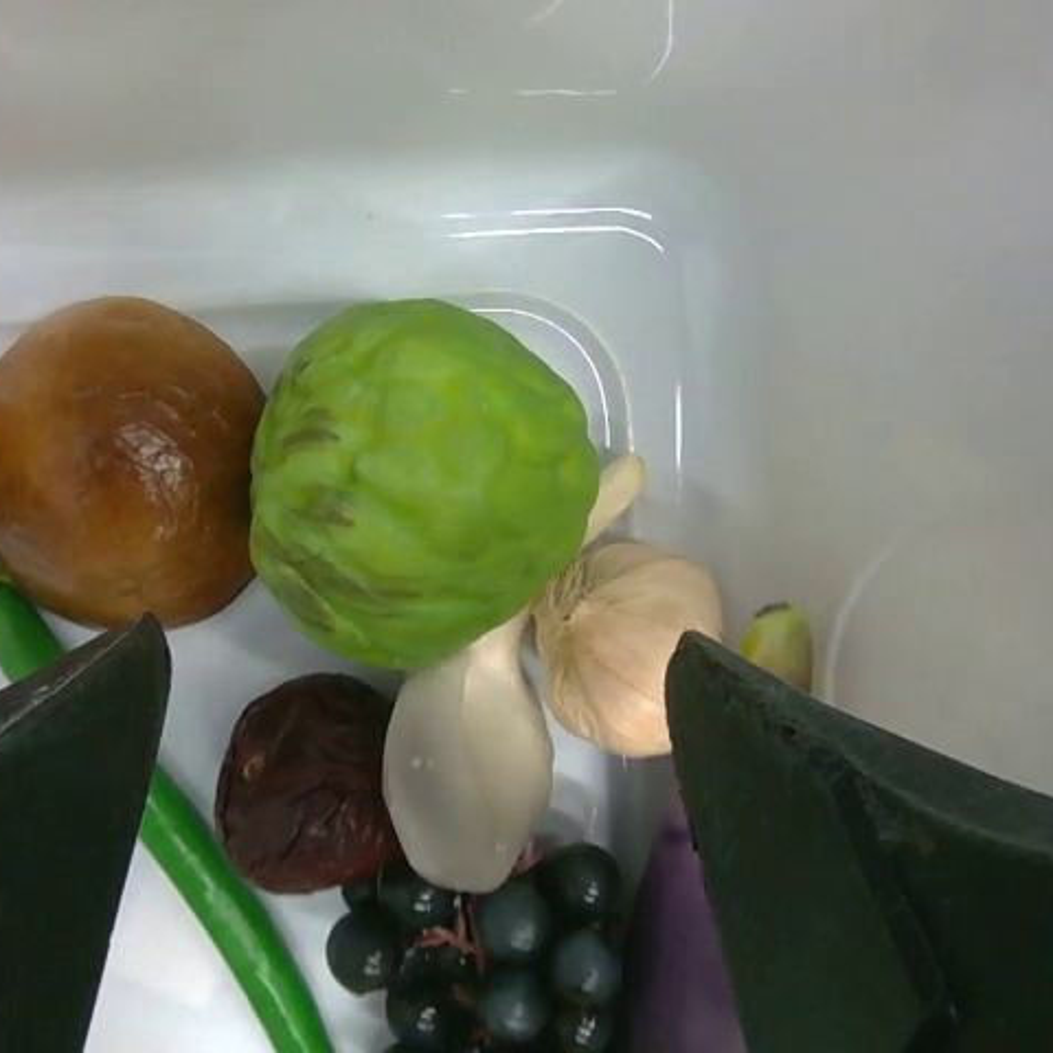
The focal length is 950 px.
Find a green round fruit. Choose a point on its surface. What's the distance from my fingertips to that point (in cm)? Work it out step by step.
Where the fingertips would meet: pixel (411, 655), depth ~ 14.9 cm
Green round fruit: pixel (424, 450), depth ~ 16.4 cm
Forward = object depth - fingertip depth = 16.4 - 14.9 = 1.5 cm
Right of the fingertips ~ 0.2 cm
Down from the fingertips ~ -3.3 cm
Total distance = sqrt(forward**2 + right**2 + down**2) = sqrt(1.5**2 + 0.2**2 + (-3.3)**2) = 3.6 cm
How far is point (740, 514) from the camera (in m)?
0.227
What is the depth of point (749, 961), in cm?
11.1
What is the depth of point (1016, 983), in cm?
6.1
